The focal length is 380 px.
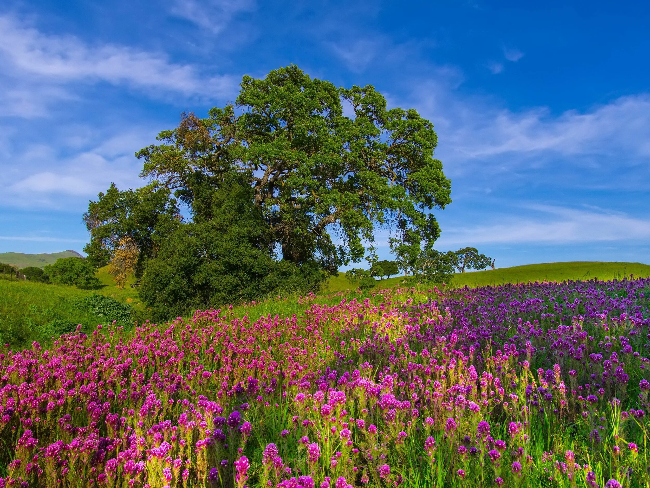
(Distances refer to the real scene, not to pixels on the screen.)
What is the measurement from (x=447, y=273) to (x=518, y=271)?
25.8 metres

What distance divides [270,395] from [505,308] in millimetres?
4801

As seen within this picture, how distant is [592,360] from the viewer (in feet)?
13.5

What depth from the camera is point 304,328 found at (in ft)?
25.0

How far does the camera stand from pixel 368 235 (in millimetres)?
19679

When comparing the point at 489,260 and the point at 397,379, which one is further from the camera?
the point at 489,260

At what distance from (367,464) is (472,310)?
195 inches

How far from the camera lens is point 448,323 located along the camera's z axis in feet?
20.5

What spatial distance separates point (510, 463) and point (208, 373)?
3.40 meters

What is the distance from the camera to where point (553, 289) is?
934 centimetres

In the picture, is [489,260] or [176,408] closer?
[176,408]

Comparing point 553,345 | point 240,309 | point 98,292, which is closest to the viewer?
point 553,345

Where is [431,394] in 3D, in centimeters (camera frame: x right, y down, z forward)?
(91, 129, 331)

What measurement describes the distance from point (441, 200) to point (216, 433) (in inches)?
827

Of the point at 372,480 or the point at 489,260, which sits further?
the point at 489,260

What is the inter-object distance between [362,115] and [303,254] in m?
9.19

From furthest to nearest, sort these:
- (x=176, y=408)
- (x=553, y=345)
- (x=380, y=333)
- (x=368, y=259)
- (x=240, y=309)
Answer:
(x=368, y=259)
(x=240, y=309)
(x=380, y=333)
(x=553, y=345)
(x=176, y=408)

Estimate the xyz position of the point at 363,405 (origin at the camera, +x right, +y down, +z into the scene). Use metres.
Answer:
(0.33, 1.38, 3.31)

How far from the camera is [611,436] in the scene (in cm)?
282

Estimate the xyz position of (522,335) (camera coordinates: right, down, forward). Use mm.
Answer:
(2610, 1202, 5122)

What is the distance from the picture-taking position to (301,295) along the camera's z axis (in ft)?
55.6

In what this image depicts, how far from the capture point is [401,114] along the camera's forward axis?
23527 mm

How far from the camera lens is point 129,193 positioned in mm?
23197
